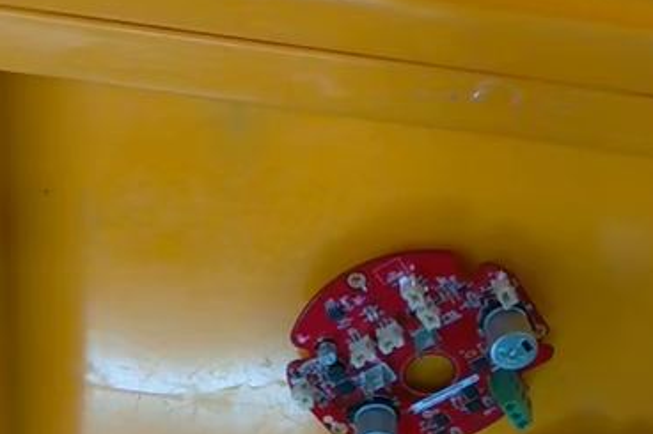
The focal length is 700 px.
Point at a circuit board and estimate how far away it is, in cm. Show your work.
Location: (361, 333)
Edge pixels: (289, 385), (538, 314)
Apparent size = √((538 - 289)² + (385 - 314)²) = 259 px
Real size ≈ 9.2 cm
Depth = focal length · real size / apparent size = 700 · 9.2 / 259 = 24.9 cm
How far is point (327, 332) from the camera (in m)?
0.242
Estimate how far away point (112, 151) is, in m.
0.236
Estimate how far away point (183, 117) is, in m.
0.232
